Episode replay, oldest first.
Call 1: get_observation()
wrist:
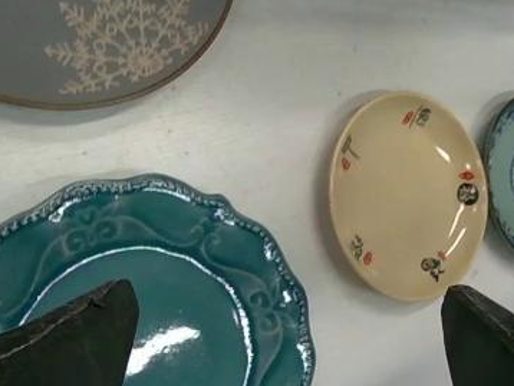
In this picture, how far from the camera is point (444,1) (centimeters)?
46 cm

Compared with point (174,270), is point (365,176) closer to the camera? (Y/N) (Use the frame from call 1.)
N

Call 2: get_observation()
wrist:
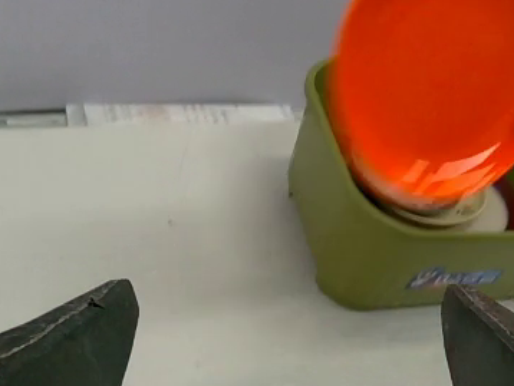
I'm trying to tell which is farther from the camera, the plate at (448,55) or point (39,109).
point (39,109)

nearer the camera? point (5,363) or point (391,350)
point (5,363)

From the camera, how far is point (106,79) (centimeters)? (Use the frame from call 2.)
75 cm

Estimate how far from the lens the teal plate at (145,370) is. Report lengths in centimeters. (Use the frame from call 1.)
31 cm

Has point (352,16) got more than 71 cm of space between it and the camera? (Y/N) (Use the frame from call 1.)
N

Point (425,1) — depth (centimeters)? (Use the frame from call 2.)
32 cm

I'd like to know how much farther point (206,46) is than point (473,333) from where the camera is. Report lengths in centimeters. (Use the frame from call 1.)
21 cm

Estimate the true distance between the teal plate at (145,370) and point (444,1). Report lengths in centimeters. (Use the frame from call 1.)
36 cm

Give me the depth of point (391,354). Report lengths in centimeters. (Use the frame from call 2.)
60 cm

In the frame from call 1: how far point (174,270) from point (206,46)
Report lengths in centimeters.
13 cm

